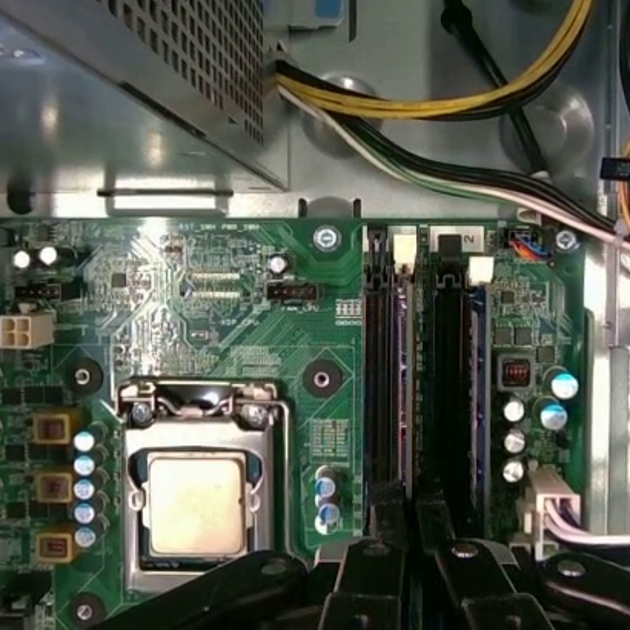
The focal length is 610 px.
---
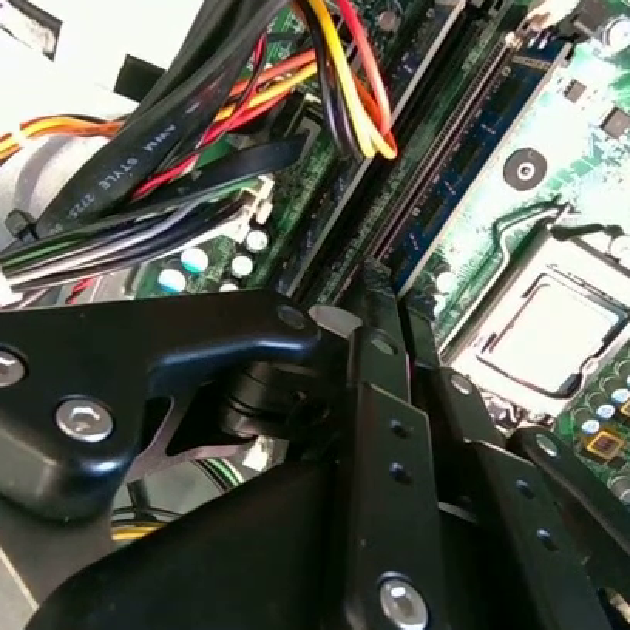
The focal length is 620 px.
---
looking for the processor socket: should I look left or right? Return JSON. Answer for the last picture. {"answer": "right"}
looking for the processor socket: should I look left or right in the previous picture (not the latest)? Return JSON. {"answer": "left"}
